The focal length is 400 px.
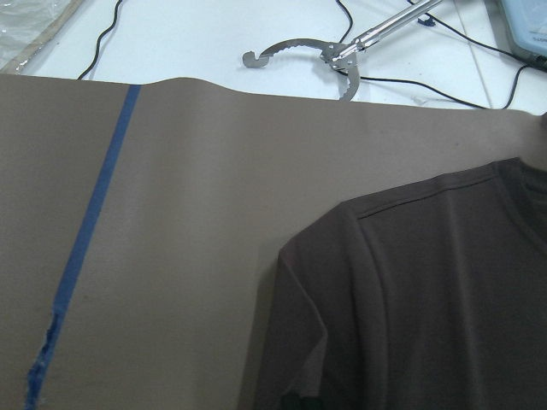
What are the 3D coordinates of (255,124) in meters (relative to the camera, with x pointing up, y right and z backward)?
(0.070, -0.016, -0.334)

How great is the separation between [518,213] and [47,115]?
381 millimetres

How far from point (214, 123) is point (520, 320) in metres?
0.266

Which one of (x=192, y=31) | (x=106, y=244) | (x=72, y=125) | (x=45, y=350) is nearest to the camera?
(x=45, y=350)

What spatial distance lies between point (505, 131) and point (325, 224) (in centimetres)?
19.5

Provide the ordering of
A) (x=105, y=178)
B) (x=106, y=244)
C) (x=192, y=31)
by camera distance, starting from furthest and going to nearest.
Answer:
(x=192, y=31) → (x=105, y=178) → (x=106, y=244)

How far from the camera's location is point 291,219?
28.9cm

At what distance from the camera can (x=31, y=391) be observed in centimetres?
22.0

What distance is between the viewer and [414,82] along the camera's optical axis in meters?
0.533

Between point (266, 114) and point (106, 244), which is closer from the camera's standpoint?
point (106, 244)

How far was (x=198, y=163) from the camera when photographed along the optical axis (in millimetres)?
309

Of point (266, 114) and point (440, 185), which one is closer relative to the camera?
point (440, 185)

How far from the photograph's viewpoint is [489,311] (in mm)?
263

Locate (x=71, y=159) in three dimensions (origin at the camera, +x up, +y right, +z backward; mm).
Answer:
(37, -154, -303)

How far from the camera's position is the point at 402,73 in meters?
0.542

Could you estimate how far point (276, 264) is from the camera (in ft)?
0.886

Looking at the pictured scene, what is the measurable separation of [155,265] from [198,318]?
0.154ft

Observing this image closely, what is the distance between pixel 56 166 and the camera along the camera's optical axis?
29.8 cm

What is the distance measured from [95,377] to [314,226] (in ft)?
0.549

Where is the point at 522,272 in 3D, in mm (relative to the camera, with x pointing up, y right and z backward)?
(-46, 176, -280)

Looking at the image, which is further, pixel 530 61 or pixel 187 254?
pixel 530 61

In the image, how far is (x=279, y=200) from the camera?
0.975ft

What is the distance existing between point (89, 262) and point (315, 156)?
18.3cm
